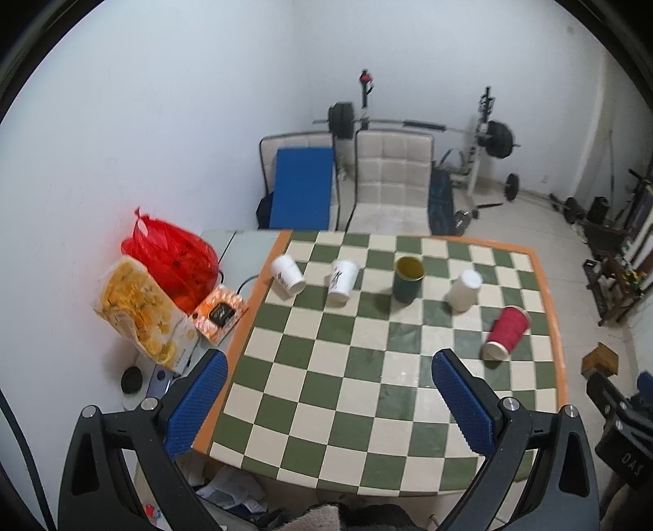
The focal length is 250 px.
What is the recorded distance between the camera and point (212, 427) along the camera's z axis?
0.440 meters

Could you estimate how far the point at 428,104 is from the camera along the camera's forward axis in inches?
65.77

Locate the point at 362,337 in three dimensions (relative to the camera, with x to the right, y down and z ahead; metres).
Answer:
(0.077, 0.136, 0.557)

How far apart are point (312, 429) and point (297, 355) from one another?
0.563 ft

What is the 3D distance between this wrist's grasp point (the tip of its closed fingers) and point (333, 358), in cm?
42.7

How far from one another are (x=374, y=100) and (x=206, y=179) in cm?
171.2

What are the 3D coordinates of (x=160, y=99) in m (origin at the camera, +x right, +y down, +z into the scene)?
(-0.512, -0.540, 0.486)

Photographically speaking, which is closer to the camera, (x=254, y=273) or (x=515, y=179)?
(x=254, y=273)

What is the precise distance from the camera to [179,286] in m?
0.567

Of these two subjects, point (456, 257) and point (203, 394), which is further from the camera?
point (456, 257)

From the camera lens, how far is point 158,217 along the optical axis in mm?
629

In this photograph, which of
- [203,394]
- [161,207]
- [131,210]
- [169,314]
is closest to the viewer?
[203,394]

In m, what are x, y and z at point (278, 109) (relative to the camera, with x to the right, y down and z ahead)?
(-0.312, -1.046, 1.286)

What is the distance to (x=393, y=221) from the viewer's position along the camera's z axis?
1.241 m

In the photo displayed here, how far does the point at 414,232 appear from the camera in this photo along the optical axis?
1179mm

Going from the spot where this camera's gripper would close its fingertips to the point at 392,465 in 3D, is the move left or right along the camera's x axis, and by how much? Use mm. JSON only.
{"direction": "right", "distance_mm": 124}

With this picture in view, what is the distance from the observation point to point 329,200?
1.167 meters

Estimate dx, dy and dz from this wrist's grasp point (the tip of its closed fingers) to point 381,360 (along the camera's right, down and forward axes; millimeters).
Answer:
(116, 147, 387)

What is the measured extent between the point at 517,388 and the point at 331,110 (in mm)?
1965

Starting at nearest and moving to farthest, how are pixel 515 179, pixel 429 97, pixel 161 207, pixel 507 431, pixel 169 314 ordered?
pixel 507 431
pixel 169 314
pixel 161 207
pixel 429 97
pixel 515 179

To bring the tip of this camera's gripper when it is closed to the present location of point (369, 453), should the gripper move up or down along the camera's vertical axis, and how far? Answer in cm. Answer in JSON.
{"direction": "down", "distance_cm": 30.7}

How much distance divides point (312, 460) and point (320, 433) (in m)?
0.061

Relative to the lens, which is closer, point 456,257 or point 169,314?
point 169,314

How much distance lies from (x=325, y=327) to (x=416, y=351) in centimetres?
22.0

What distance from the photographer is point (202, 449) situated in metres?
0.404

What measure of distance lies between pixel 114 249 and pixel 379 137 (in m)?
1.181

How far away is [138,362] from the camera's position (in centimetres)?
53.9
